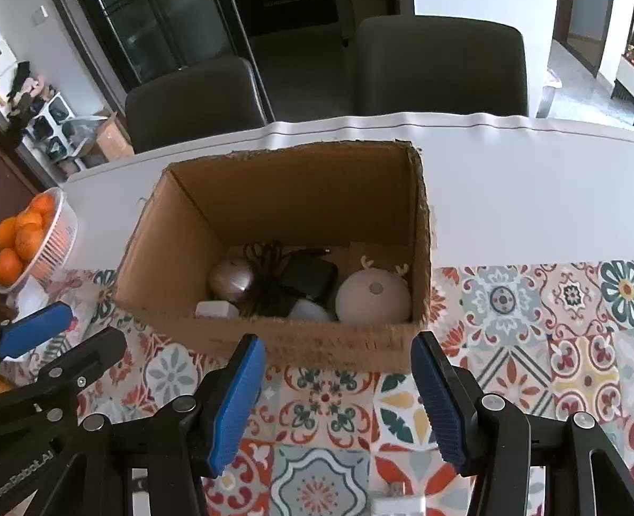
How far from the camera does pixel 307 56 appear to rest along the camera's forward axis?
2273 mm

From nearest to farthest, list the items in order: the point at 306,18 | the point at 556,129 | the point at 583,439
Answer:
the point at 583,439 < the point at 556,129 < the point at 306,18

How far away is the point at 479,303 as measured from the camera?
12.10 inches

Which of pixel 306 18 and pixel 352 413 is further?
pixel 306 18

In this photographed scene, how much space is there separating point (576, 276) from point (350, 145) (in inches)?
11.66

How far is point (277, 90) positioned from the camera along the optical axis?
2.023 m

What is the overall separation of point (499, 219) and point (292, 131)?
36.0 centimetres

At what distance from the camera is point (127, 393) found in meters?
0.335

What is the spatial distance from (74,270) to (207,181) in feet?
1.305

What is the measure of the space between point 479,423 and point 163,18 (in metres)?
1.730

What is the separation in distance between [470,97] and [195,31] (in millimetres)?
1294

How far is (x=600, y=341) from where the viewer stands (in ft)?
0.799

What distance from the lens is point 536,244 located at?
12.75 inches

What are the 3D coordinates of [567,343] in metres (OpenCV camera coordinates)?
(0.258, 0.090, 0.257)

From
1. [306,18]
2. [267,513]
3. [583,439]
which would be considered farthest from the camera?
[306,18]

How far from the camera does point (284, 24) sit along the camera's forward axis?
2583mm

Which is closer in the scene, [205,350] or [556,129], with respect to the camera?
[205,350]

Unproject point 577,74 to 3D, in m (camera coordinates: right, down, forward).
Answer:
(2.093, -1.507, 1.697)

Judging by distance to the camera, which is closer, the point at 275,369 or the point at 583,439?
the point at 583,439

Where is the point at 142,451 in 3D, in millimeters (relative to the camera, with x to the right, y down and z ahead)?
(-45, 48, 63)

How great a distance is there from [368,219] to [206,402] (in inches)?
10.53

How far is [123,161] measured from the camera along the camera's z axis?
63.5 centimetres

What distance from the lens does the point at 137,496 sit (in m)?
0.261
